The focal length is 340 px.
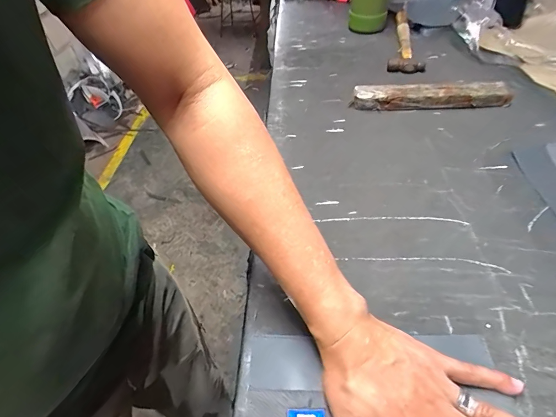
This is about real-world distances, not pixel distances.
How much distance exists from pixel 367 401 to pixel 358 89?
0.512 meters

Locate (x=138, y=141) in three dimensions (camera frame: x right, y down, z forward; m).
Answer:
(-0.941, -0.451, 2.264)

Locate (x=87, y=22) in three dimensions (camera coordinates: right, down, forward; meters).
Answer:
(-0.119, -0.117, 0.211)

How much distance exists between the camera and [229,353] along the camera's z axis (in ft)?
3.925

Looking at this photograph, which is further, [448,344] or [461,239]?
[461,239]

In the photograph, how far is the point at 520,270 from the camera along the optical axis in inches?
14.43

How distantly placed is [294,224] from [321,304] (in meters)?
0.069

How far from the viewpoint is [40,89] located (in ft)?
0.683

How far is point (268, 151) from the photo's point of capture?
0.950 ft

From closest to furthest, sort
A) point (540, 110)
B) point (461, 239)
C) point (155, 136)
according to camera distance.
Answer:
point (461, 239) → point (540, 110) → point (155, 136)

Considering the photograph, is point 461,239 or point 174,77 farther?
point 461,239

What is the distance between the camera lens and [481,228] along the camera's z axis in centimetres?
40.8

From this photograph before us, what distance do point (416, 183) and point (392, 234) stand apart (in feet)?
0.349

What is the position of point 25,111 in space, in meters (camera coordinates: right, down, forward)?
(-0.155, -0.059, 0.206)

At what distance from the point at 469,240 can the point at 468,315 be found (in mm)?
100

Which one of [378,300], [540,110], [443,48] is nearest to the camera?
[378,300]

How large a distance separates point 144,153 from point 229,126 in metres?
2.112

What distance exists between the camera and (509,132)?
1.758 ft

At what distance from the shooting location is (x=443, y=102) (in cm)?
58.5

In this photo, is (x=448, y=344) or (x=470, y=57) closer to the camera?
(x=448, y=344)

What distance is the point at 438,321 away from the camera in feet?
1.092

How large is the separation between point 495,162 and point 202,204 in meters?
1.441

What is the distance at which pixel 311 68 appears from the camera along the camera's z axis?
0.732 metres
